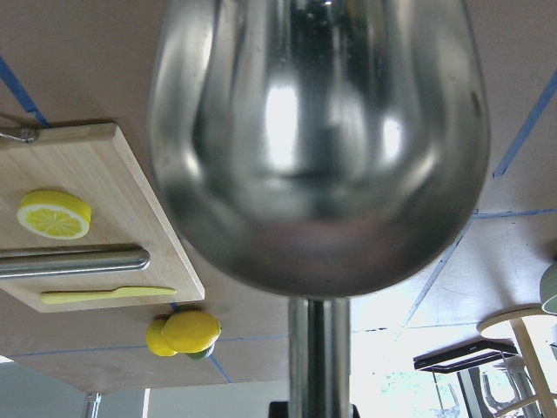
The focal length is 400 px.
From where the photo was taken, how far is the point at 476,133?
4.72 inches

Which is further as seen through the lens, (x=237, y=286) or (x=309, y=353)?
(x=237, y=286)

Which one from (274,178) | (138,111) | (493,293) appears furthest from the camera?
(493,293)

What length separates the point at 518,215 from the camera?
18.24 inches

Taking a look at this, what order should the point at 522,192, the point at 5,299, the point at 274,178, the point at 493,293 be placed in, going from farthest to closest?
the point at 493,293 > the point at 5,299 > the point at 522,192 > the point at 274,178

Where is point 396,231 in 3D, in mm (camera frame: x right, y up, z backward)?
(31, -6, -107)

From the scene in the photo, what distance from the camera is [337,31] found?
105 mm

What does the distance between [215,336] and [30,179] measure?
389 mm

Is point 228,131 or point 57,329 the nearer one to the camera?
point 228,131

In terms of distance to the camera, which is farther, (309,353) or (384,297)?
(384,297)

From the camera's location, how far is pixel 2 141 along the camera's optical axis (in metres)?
0.31

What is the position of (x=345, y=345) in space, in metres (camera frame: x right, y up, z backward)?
(0.018, -0.037, -0.109)

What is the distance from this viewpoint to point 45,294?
1.714 feet

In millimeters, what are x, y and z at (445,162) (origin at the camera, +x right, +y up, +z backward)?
(46, 13, -112)

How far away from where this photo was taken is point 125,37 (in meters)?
0.26

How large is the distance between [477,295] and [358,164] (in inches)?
26.08

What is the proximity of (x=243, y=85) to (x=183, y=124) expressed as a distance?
0.02m

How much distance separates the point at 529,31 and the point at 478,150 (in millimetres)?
209

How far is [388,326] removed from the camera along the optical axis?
783mm

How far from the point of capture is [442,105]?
114 millimetres

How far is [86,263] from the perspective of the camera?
428 mm

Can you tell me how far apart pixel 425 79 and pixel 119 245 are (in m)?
0.40

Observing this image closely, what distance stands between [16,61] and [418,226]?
28.1 centimetres
